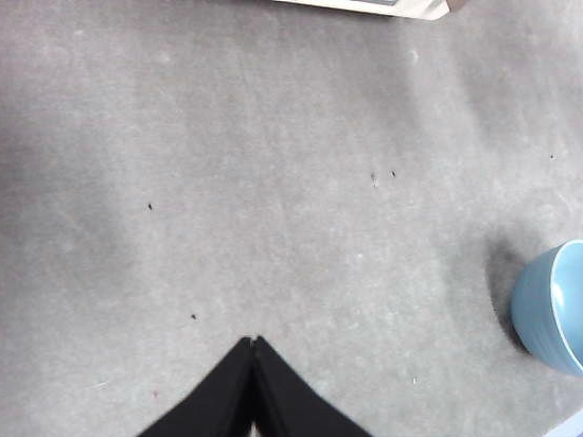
Is the target, the blue bowl at (553, 309), left or right of where the fingers are? -> right
Determine if the end effector, advanced 530 mm along its pointing direction, would still be short of the blue bowl at (553, 309). -> no
